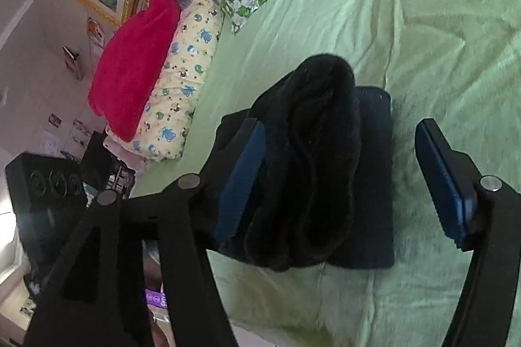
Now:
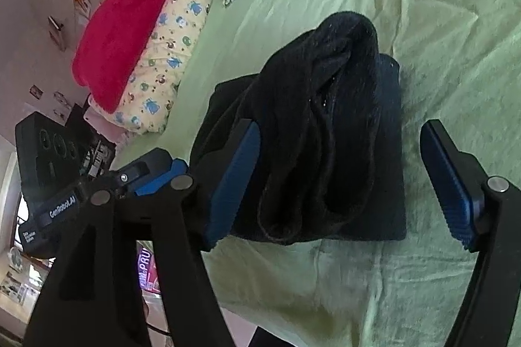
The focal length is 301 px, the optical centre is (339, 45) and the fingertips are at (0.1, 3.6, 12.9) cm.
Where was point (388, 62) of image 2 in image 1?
[377, 94]
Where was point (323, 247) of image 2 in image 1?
[325, 271]
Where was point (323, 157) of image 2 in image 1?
[306, 192]
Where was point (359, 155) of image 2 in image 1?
[337, 193]
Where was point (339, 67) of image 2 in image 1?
[323, 105]
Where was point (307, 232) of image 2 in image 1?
[294, 261]
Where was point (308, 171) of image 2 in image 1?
[292, 206]
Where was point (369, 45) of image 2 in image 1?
[347, 87]
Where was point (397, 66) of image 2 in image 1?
[387, 97]
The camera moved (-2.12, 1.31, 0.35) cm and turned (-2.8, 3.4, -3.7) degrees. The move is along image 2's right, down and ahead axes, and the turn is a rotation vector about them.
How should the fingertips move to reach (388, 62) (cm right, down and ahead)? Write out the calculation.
In image 1: (377, 94)
Lens distortion: small
Corrected for the turn = (377, 94) rotated by (2.8, -3.4, 3.7) degrees = (356, 81)
Disparity in x = 356 - 388 = -32 px
Pixels from centre = 356 - 339 = 17 px
Depth = (focal length · move right - pixels from centre · move ahead) / disparity = (301 · (-2.12) - 17 · 0.35) / (-32) = (-638.12 - 5.95) / (-32) = -644.07 / (-32) = 20.1 cm
Right of the camera = (x - centre x) · depth / focal length = (388 - 339) · 20.1 / 301 = 3.3 cm
Down from the camera = (y - centre y) · depth / focal length = (62 - 45) · 20.1 / 301 = 1.1 cm
From the fingertips = (right, down, depth) - fingertips = (3.3, 1.1, 20.1) - (0.1, 3.6, 12.9) = (3.2, -2.5, 7.2) cm
Between the fingers? no
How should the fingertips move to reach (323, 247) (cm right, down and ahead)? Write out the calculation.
In image 1: (325, 271)
Lens distortion: too large to triangulate
Estimated depth ≈ 19.0 cm
Right of the camera ≈ -1.2 cm
Down from the camera ≈ 15.3 cm
From the fingertips = (right, down, depth) - fingertips = (-1.2, 15.3, 19.0) - (0.1, 3.6, 12.9) = (-1.3, 11.7, 6.1) cm
Between the fingers? no
